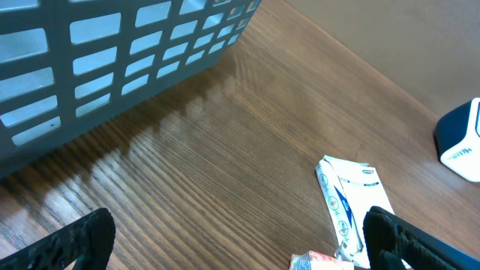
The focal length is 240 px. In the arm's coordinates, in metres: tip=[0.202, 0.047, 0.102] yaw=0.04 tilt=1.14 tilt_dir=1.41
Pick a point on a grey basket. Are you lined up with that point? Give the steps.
Grey basket: at (69, 61)
Spot straight below the gripper: (177, 265)
Error right in the image ≈ -0.090 m
Error up in the image ≈ 0.080 m
Image right, in the arm's axes = (cos(yaw), sin(yaw)) = (cos(0.04), sin(0.04)) = (0.999, 0.040)
Image up, in the arm's axes = (-sin(yaw), cos(yaw)) = (-0.040, 0.999)
Move = error right × image right + error up × image up = -0.090 × (0.999, 0.040) + 0.080 × (-0.040, 0.999) = (-0.093, 0.076) m
Goal = tip + move = (0.202, 0.047) + (-0.093, 0.076) = (0.109, 0.123) m
Distance to move = √((-0.093)² + 0.076²) = 0.120 m
Lined up (within 0.02 m)? 0.120 ≥ 0.02, so no
